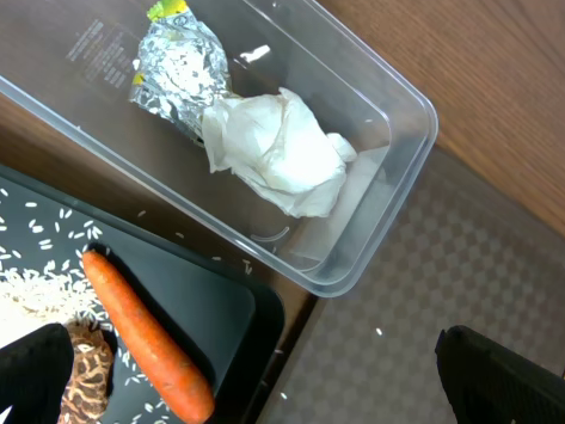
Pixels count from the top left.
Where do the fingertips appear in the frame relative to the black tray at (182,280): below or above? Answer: Below
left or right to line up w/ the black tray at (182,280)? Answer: Left
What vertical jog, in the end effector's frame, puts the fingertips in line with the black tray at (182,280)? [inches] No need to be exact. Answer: Down 4 in
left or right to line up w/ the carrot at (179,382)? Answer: Left
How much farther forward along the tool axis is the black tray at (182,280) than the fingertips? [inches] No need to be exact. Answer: 6 in
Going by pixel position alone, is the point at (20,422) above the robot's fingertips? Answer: No
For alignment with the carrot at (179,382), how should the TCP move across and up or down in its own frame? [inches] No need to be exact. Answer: Left 2 in; down 6 in
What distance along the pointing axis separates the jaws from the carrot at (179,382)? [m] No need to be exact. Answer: 0.11 m
